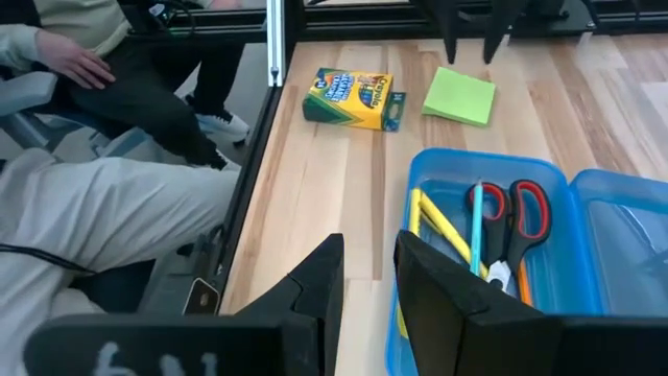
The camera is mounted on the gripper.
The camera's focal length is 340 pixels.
> Next: the seated person at pixel (115,204) or the teal pen at pixel (476,226), which is closer to the camera?
The teal pen is closer.
> Next: the spot at (506,54) or the spot at (55,191), which is closer to the camera?
The spot at (506,54) is closer.
> Next: the spot at (16,166) or the spot at (532,21), which is closer to the camera?
The spot at (532,21) is closer.
> Next: the spot at (117,201) or the spot at (351,42), which is closer to the camera?
The spot at (351,42) is closer.
> Determine whether the spot at (124,262) is located at a distance greater than 90 cm from the camera. Return a boolean.
false
> what is distance between the spot at (351,42) and the seated person at pixel (115,204)
They're about 50.7 cm apart.
> how far away is the teal pen at pixel (476,226) from the spot at (16,166)
Estimated: 77.1 cm.
> How far apart, point to point, are the spot at (117,201) and the spot at (124,262)?
The distance is about 13.5 cm.
